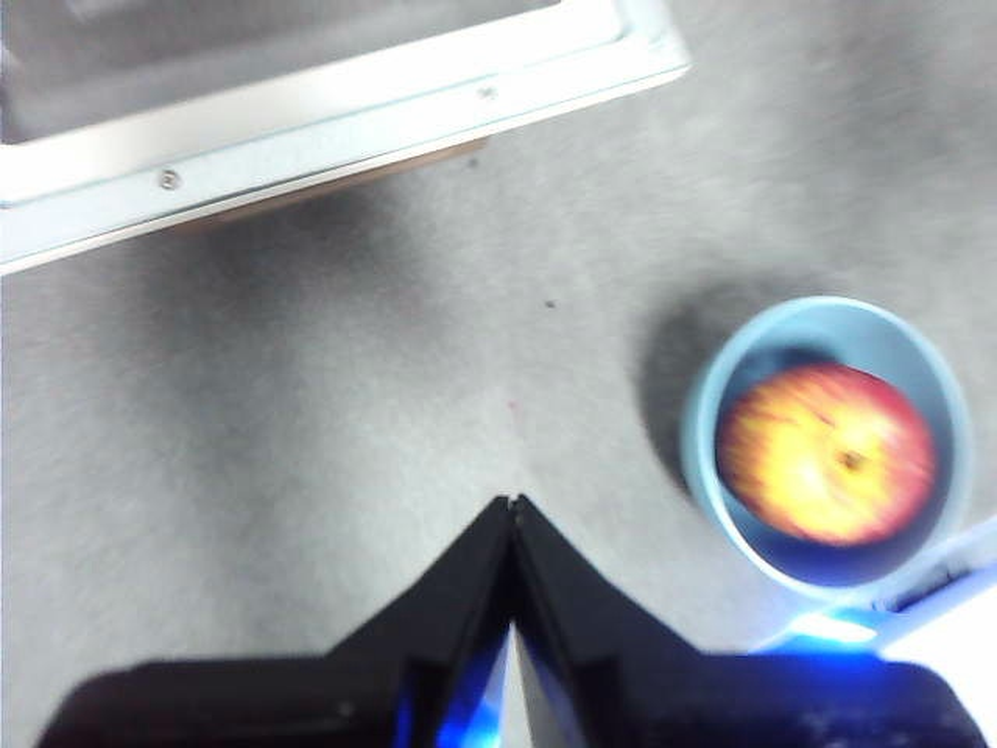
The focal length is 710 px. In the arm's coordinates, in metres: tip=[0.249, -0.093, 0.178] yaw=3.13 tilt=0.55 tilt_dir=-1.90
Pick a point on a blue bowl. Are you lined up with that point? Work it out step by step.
Blue bowl: at (815, 328)
Going straight down, the gripper lands at: (436, 501)
Offset right in the image ≈ 0.159 m
Offset up in the image ≈ 0.073 m
Image right, in the arm's axes = (cos(yaw), sin(yaw)) = (cos(3.13), sin(3.13)) = (-1.000, 0.012)
Image up, in the arm's axes = (-sin(yaw), cos(yaw)) = (-0.012, -1.000)
Move = offset right × image right + offset up × image up = 0.159 × (-1.000, 0.012) + 0.073 × (-0.012, -1.000) = (-0.160, -0.071) m
New position = tip + move = (0.249, -0.093) + (-0.160, -0.071) = (0.089, -0.164) m
Length of the move = √((-0.160)² + (-0.071)²) = 0.175 m
Lined up (within 0.02 m)? 0.175 ≥ 0.02, so no
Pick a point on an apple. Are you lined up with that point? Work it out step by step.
Apple: at (826, 451)
Going straight down, the gripper lands at: (436, 501)
Offset right in the image ≈ 0.141 m
Offset up in the image ≈ 0.019 m
Image right, in the arm's axes = (cos(yaw), sin(yaw)) = (cos(3.13), sin(3.13)) = (-1.000, 0.012)
Image up, in the arm's axes = (-sin(yaw), cos(yaw)) = (-0.012, -1.000)
Move = offset right × image right + offset up × image up = 0.141 × (-1.000, 0.012) + 0.019 × (-0.012, -1.000) = (-0.141, -0.017) m
New position = tip + move = (0.249, -0.093) + (-0.141, -0.017) = (0.108, -0.110) m
Length of the move = √((-0.141)² + (-0.017)²) = 0.142 m
Lined up (within 0.02 m)? 0.142 ≥ 0.02, so no
